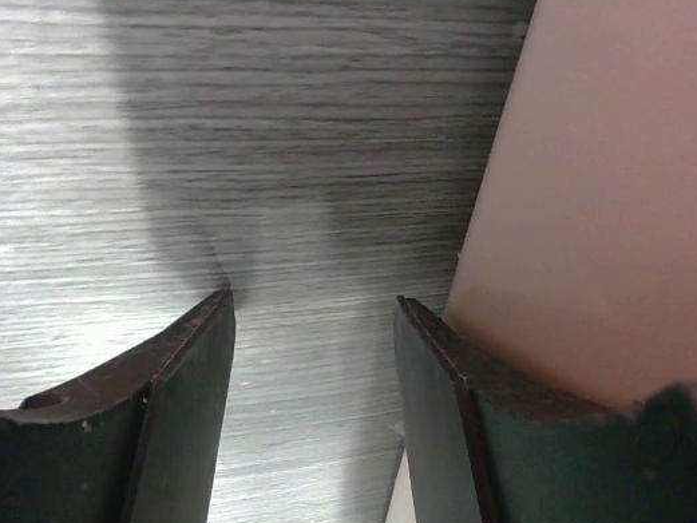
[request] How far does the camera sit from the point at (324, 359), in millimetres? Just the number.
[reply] 179
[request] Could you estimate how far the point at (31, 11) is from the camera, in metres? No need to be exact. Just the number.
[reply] 0.09
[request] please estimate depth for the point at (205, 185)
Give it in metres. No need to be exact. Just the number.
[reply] 0.12
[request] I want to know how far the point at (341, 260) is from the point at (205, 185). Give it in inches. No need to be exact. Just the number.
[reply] 2
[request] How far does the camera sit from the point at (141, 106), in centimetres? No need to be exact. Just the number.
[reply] 10
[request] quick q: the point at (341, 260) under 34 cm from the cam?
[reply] Yes.
